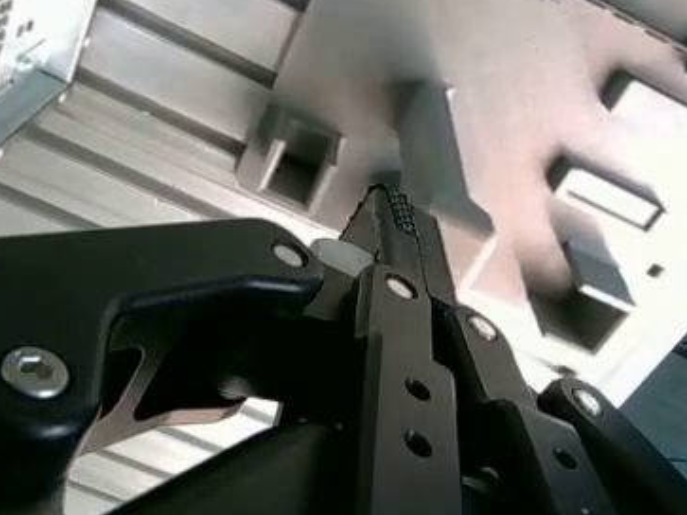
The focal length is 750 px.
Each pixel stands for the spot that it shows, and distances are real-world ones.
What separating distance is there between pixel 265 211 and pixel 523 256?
0.452 feet

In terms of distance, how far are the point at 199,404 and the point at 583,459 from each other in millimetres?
55

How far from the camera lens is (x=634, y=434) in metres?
0.118

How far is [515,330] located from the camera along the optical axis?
42.6 cm

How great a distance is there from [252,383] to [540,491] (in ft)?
0.152

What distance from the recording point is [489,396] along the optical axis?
0.357 ft

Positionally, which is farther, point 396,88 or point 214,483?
point 396,88

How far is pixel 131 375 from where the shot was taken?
3.90 inches

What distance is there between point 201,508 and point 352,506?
0.015 meters

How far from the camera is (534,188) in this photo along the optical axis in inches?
14.87

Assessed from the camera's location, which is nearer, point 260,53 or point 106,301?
point 106,301

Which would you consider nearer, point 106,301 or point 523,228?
point 106,301

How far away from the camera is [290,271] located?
0.113 metres

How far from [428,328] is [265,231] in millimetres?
30

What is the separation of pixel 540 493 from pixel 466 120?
29.2 cm

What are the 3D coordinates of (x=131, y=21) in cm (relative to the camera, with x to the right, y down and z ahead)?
(-9.9, -11.0, 35.1)

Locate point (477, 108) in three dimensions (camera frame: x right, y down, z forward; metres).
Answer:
(0.064, -0.070, 0.359)

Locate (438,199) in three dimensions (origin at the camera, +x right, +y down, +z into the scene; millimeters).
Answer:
(30, -18, 240)

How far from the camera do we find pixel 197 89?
36.6 cm

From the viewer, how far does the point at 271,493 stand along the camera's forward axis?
0.258ft

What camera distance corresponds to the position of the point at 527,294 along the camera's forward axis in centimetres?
40.9

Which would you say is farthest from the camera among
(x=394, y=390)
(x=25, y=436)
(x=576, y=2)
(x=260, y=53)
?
(x=260, y=53)

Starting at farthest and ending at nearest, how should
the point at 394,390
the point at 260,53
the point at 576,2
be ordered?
the point at 260,53
the point at 576,2
the point at 394,390
